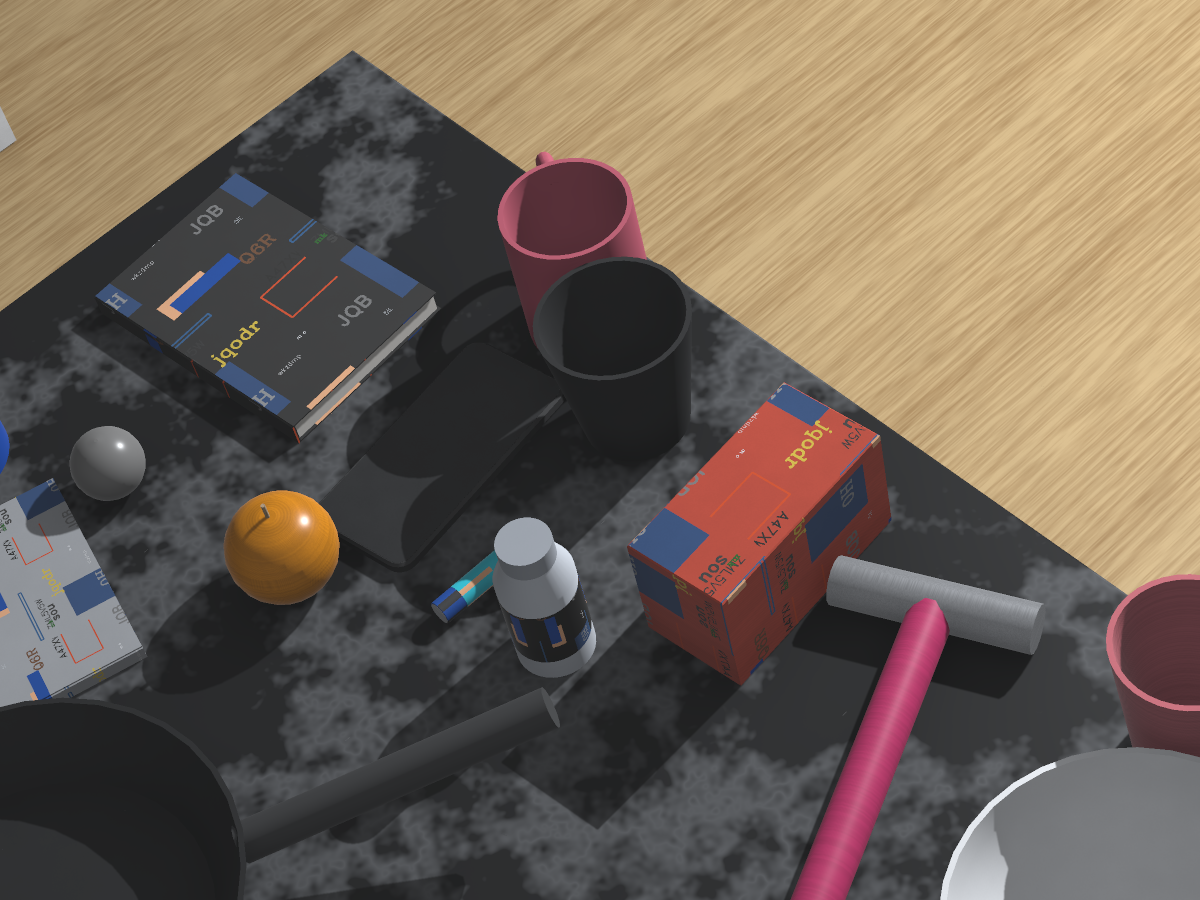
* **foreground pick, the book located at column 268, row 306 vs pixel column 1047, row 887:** pixel column 1047, row 887
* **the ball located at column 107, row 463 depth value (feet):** 5
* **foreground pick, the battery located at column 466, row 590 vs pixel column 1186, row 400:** battery located at column 466, row 590
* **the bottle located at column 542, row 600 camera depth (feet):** 4
